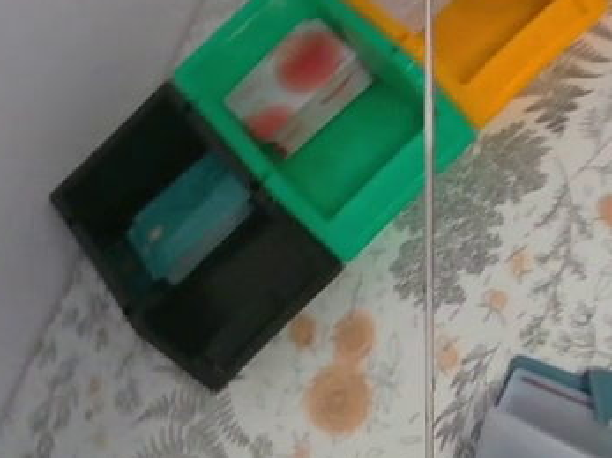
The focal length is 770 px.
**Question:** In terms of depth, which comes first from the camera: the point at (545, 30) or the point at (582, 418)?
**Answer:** point at (582, 418)

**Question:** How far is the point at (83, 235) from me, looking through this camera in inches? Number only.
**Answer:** 21.2

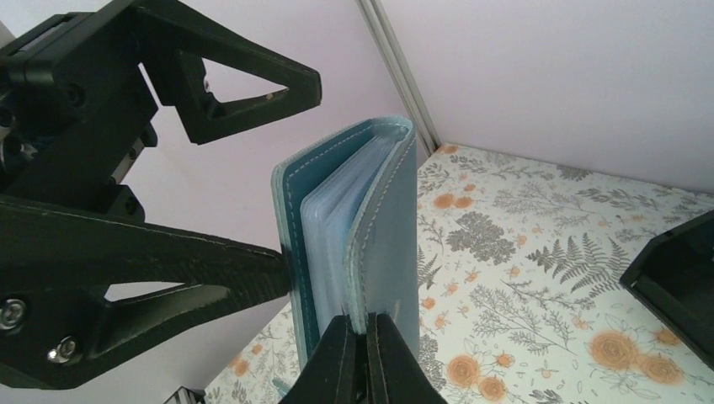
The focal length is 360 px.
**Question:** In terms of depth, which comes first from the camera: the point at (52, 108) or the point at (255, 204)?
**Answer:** point at (52, 108)

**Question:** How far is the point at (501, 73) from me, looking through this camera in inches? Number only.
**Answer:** 22.9

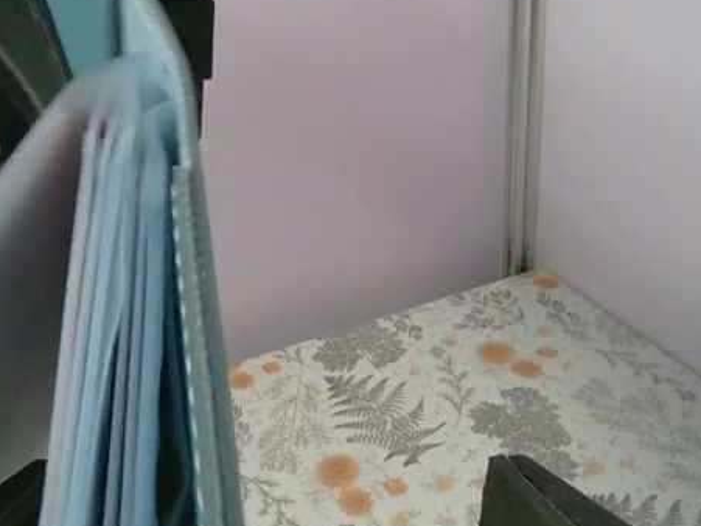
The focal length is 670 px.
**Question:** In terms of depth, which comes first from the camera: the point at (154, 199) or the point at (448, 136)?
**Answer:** point at (154, 199)

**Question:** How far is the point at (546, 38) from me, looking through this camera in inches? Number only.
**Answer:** 30.4

